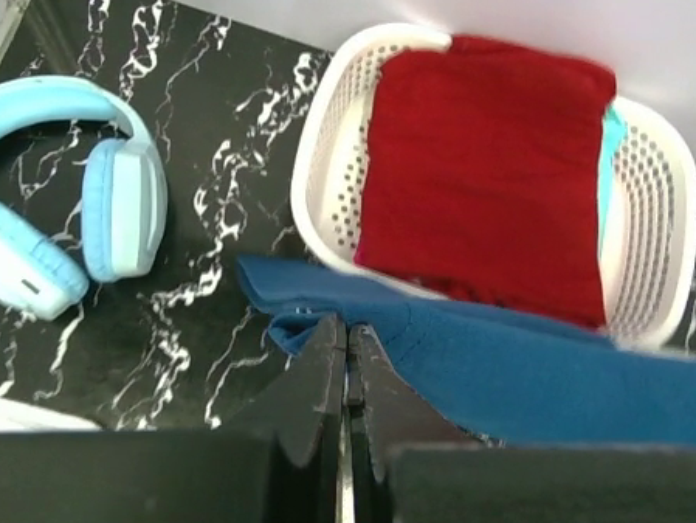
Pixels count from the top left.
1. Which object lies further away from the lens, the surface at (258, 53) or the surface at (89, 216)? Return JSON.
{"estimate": "surface at (258, 53)"}
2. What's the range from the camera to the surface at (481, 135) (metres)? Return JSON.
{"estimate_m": 0.553}
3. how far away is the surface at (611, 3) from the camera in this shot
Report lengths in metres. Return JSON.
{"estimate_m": 0.458}
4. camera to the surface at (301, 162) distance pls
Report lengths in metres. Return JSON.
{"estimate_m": 0.490}
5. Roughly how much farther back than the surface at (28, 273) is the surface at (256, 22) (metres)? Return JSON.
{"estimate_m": 0.160}
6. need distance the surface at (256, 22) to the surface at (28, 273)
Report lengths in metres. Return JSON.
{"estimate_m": 0.327}
